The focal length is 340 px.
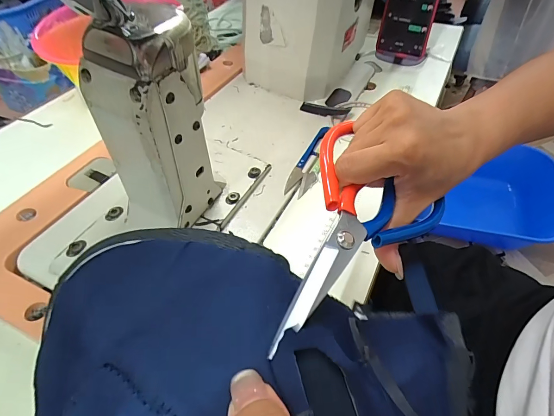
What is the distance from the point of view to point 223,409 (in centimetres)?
13.0

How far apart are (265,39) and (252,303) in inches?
14.68

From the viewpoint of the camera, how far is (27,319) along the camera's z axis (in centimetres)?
28.2

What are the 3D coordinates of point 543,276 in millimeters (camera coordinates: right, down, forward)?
(875, 225, 1015)

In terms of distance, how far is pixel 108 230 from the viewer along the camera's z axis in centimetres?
32.6

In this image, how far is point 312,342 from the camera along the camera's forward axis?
0.525 feet

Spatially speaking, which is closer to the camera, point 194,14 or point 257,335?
point 257,335

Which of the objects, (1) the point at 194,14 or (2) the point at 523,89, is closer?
(2) the point at 523,89

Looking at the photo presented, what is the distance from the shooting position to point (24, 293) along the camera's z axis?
11.59 inches

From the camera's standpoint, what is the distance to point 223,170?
0.375m

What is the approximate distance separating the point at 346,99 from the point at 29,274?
0.416 metres

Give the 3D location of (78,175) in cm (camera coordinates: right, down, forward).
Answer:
(-20.3, -3.4, 37.4)

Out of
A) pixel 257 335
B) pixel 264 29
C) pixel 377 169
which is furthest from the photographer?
pixel 264 29

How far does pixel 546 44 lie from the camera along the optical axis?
40.36 inches

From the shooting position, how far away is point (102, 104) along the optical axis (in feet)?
0.772

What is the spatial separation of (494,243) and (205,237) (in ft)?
3.839

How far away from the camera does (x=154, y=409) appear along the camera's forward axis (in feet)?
0.456

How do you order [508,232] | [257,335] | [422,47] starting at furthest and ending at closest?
[508,232], [422,47], [257,335]

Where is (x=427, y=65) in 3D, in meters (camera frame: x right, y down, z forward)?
(0.251, -0.237, 0.536)

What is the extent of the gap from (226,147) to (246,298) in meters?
0.273

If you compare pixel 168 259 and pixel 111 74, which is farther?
pixel 111 74

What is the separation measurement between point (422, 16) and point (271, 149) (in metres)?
0.342

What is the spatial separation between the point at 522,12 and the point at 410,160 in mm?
1242
